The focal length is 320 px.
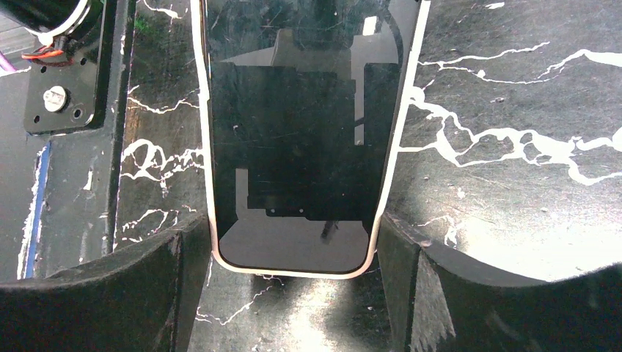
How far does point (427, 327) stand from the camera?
87mm

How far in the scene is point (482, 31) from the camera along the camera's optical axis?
0.16 meters

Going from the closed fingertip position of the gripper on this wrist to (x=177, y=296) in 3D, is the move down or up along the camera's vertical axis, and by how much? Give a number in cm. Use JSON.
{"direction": "down", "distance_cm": 2.0}

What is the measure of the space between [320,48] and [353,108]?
2.4cm

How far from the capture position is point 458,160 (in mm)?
154

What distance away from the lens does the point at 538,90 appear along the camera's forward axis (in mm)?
149

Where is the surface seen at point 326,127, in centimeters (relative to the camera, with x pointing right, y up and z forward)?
(0.6, 2.0, 12.4)

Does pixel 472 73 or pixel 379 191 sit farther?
pixel 472 73

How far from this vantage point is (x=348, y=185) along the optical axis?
0.13 m

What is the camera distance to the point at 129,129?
21.6 centimetres

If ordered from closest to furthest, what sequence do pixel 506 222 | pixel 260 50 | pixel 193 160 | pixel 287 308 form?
pixel 260 50 → pixel 506 222 → pixel 287 308 → pixel 193 160

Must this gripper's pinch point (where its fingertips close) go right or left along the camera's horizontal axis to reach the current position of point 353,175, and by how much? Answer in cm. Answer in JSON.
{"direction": "right", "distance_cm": 2.5}

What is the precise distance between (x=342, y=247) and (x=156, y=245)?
0.08 m

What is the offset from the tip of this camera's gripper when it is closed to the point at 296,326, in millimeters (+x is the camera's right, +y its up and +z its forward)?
(0, -59, 15)

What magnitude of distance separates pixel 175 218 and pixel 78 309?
5.65 inches

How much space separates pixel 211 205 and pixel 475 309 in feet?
0.35

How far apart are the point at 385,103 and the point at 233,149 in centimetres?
6.2

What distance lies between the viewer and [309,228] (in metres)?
0.14

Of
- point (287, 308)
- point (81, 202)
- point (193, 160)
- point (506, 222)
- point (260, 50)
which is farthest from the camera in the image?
point (81, 202)

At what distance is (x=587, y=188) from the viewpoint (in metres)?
0.14

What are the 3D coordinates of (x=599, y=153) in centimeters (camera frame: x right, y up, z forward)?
(12.7, 1.1, 13.8)

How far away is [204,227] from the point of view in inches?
5.12

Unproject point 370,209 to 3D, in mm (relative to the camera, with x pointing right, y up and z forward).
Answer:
(25, -13, 136)

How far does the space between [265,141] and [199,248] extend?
50 millimetres

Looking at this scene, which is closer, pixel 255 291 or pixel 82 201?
pixel 255 291

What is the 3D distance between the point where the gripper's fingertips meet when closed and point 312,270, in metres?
0.03

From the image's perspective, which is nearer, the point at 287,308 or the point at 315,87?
the point at 315,87
